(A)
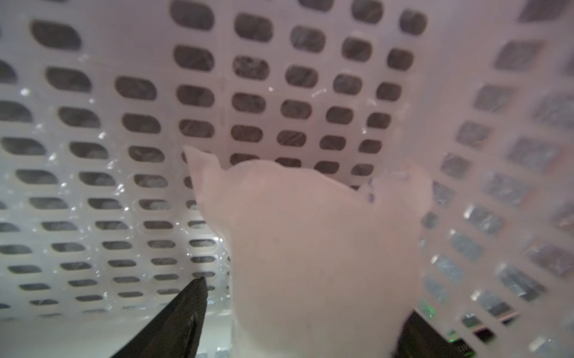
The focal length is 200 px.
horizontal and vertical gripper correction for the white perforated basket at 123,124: Left 5cm and up 7cm
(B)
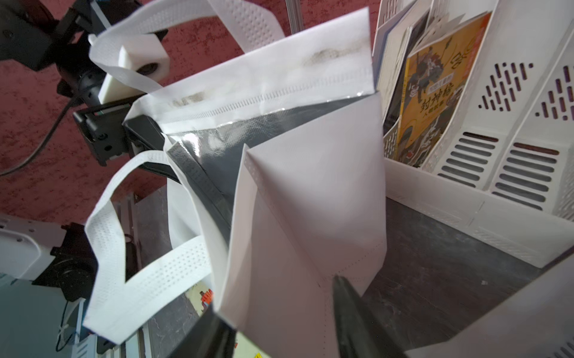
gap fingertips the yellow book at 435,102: 38cm
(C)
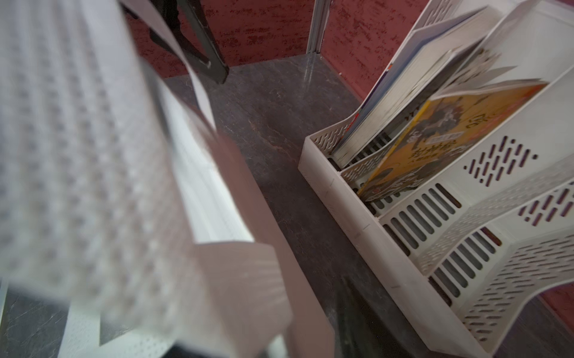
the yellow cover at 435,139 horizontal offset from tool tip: Right 19cm
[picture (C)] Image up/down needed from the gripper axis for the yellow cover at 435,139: Up
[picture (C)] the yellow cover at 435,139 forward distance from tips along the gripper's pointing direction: 18cm
